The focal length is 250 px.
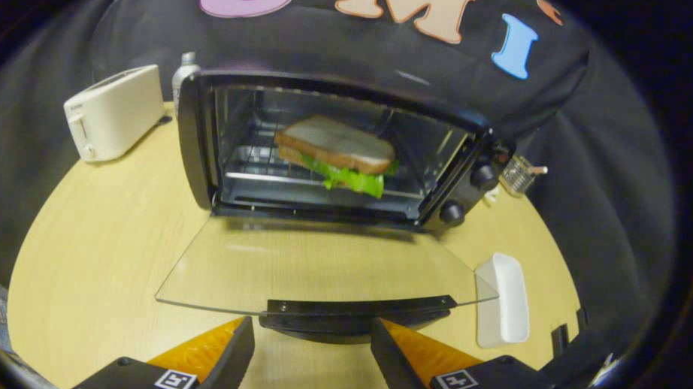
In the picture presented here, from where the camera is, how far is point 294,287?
22.3 centimetres

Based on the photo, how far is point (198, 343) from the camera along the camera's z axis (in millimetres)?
83

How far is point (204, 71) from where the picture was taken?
0.146m

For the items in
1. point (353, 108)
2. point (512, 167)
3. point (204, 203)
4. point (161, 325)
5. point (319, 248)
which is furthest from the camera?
point (512, 167)

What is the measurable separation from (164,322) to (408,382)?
212mm

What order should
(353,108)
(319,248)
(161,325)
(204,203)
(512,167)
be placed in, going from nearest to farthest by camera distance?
(161,325), (204,203), (319,248), (353,108), (512,167)

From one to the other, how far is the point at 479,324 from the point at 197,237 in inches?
14.20

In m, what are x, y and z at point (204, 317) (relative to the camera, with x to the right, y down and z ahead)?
(-0.127, 0.124, 0.168)

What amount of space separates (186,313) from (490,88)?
3.041 feet

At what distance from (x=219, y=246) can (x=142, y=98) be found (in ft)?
1.284

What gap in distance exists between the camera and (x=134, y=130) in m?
0.319

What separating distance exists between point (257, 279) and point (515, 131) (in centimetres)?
98.9

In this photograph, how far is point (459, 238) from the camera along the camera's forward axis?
0.360m

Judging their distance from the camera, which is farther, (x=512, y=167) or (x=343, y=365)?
(x=512, y=167)

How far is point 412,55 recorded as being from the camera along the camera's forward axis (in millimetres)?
554

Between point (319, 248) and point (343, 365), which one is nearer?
point (343, 365)

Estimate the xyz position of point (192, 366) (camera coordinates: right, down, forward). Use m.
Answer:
(-0.062, 0.080, 0.062)

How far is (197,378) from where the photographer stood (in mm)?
52

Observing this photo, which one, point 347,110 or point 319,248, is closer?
point 319,248

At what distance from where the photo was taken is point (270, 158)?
323mm

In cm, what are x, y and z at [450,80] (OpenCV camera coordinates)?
(31.3, -39.5, 61.1)

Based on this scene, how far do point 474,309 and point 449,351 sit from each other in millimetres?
229

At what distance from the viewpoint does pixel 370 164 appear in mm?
246
